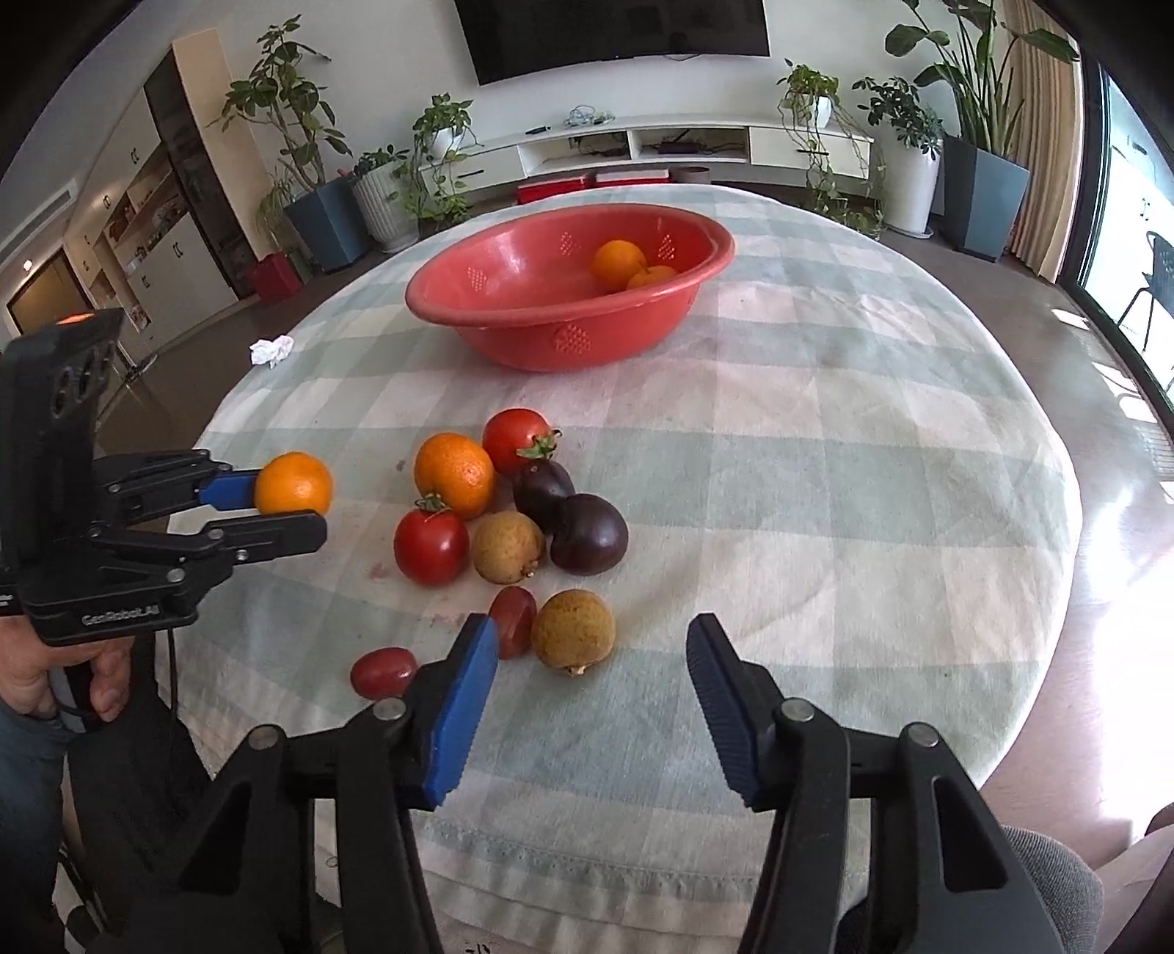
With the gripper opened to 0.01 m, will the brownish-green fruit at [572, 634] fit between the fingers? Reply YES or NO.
NO
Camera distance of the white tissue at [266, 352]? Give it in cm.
36
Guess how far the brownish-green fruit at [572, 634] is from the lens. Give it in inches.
6
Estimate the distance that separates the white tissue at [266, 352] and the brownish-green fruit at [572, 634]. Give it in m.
0.44
